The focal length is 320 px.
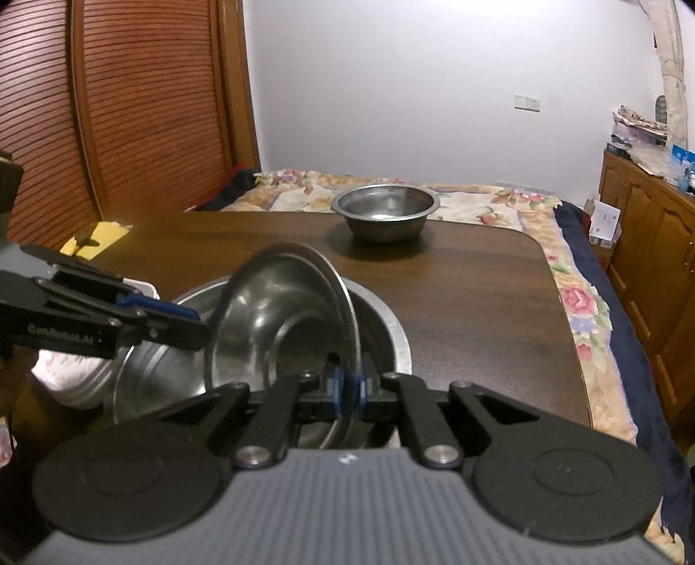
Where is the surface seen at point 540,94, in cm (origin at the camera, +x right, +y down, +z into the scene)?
(119.6, -120.1, 148.6)

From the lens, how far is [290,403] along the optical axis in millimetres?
85

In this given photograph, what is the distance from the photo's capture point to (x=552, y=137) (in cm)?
160.7

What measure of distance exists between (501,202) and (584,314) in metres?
0.702

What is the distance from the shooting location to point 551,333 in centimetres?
23.7

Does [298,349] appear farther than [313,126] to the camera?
No

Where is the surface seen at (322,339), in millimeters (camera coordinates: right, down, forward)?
(-15, 28, 167)

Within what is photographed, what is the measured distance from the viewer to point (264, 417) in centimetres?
7.5

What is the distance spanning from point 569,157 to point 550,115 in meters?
0.307

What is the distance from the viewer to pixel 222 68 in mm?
1120

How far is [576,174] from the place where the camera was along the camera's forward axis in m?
1.665

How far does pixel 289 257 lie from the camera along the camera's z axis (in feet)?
0.541

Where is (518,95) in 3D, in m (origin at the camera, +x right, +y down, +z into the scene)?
(1.055, -1.196, 1.548)

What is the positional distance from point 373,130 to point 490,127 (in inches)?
30.92

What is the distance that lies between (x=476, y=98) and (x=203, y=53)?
62.36 inches

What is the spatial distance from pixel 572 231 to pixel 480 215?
1.230 ft

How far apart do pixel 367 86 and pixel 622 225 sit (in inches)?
71.45

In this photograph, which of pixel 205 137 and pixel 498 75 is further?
pixel 498 75

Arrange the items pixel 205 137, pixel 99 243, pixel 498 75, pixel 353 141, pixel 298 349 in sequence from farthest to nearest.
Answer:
pixel 353 141 > pixel 498 75 > pixel 205 137 > pixel 99 243 > pixel 298 349

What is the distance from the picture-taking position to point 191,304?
0.198 m

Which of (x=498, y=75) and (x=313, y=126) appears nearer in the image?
(x=498, y=75)

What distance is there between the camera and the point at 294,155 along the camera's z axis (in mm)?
2281

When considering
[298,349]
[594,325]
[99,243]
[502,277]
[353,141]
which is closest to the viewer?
[298,349]
